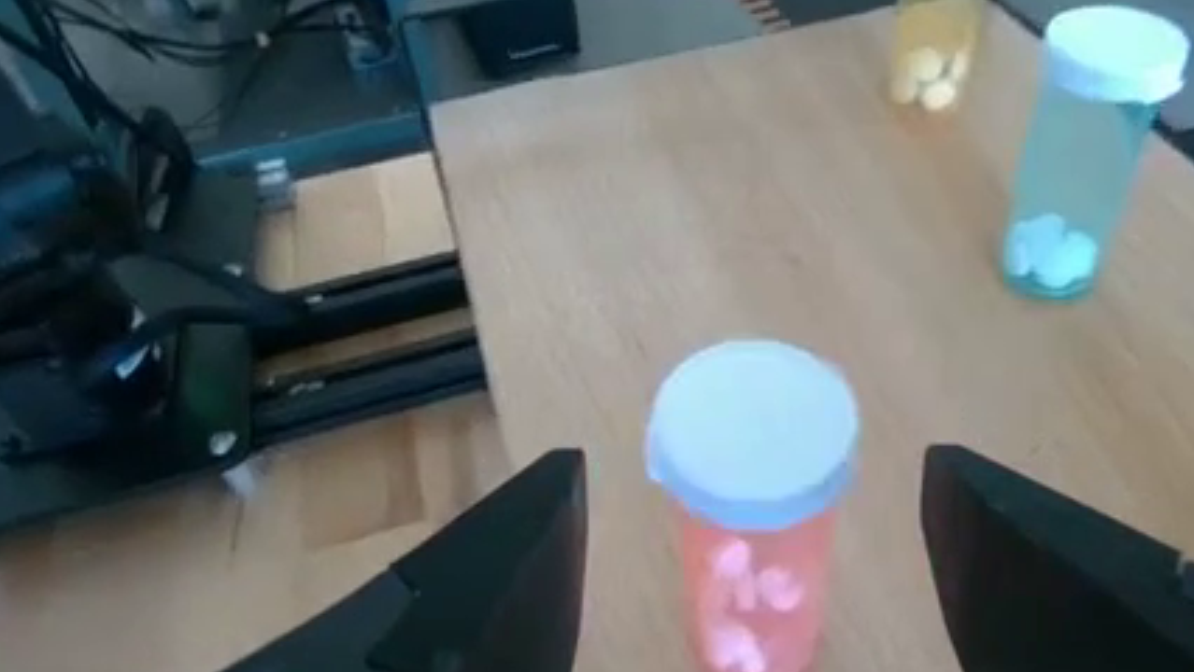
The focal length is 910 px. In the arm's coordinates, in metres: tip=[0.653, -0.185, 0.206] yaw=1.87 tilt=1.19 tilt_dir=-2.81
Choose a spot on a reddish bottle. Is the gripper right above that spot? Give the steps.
Reddish bottle: pixel (749, 547)
Going straight down, the gripper lands at: (772, 544)
Offset right in the picture ≈ -0.003 m
Offset up in the picture ≈ 0.003 m
Picture right, in the arm's axes = (cos(yaw), sin(yaw)) = (cos(1.87), sin(1.87)) = (-0.295, 0.956)
Picture up, in the arm's axes = (-sin(yaw), cos(yaw)) = (-0.956, -0.295)
Move = offset right * picture right + offset up * picture up = -0.003 * (-0.295, 0.956) + 0.003 * (-0.956, -0.295) = (-0.002, -0.004) m
Target = tip + move = (0.653, -0.185) + (-0.002, -0.004) = (0.651, -0.189) m
Length of the move = sqrt((-0.002)^2 + (-0.004)^2) = 0.004 m
Lined up (within 0.02 m)? 0.004 < 0.02, so yes
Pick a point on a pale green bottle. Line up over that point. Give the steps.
Pale green bottle: pixel (1080, 152)
Going straight down, the gripper lands at: (772, 544)
Offset right in the picture ≈ 0.072 m
Offset up in the picture ≈ 0.098 m
Picture right, in the arm's axes = (cos(yaw), sin(yaw)) = (cos(1.87), sin(1.87)) = (-0.295, 0.956)
Picture up, in the arm's axes = (-sin(yaw), cos(yaw)) = (-0.956, -0.295)
Move = offset right * picture right + offset up * picture up = 0.072 * (-0.295, 0.956) + 0.098 * (-0.956, -0.295) = (-0.115, 0.040) m
Target = tip + move = (0.653, -0.185) + (-0.115, 0.040) = (0.538, -0.145) m
Length of the move = sqrt((-0.115)^2 + 0.040^2) = 0.122 m
Lined up before the move (within 0.02 m)? 0.122 >= 0.02, so no
